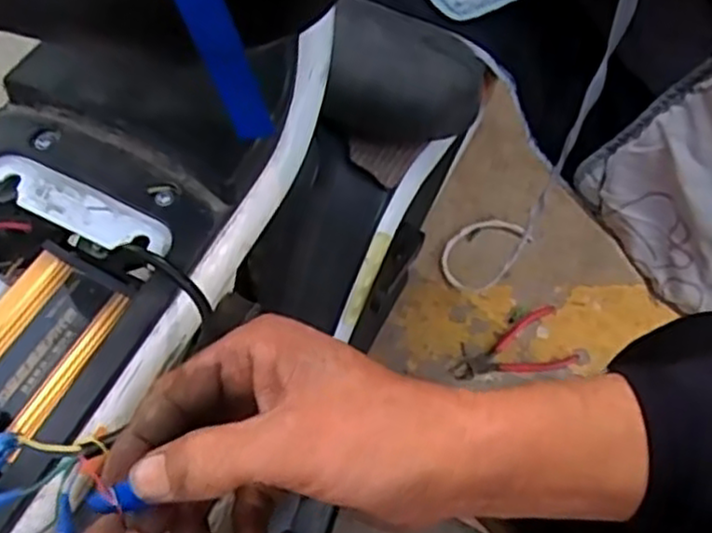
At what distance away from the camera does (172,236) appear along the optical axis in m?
0.369

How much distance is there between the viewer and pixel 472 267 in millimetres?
956

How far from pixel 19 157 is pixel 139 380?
14.2 centimetres

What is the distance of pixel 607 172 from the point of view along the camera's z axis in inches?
27.55

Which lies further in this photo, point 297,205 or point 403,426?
point 297,205

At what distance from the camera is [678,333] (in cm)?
44.3

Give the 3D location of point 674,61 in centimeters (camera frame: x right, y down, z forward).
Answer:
(30.8, -19.8, 70.3)

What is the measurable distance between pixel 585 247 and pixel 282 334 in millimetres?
782

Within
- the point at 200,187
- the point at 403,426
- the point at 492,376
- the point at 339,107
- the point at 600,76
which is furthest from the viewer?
the point at 492,376

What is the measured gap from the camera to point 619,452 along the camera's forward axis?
28.0 centimetres

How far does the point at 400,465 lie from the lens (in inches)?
9.69

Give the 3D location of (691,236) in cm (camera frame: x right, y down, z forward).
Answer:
(31.0, -2.8, 67.3)

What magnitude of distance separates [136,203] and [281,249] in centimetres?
18.9

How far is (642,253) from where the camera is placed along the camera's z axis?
72.7 cm

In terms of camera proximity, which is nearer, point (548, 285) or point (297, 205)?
point (297, 205)

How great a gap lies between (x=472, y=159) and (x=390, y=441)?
2.700ft

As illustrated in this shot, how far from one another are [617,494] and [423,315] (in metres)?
0.645

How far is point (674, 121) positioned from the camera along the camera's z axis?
611 millimetres

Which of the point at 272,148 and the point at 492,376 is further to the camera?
the point at 492,376

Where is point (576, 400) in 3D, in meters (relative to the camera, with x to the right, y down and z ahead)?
(0.085, 0.052, 0.280)

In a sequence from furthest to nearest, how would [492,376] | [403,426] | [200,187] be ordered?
[492,376], [200,187], [403,426]

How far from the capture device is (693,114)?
0.591 m

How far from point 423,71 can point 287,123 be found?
7.19 inches
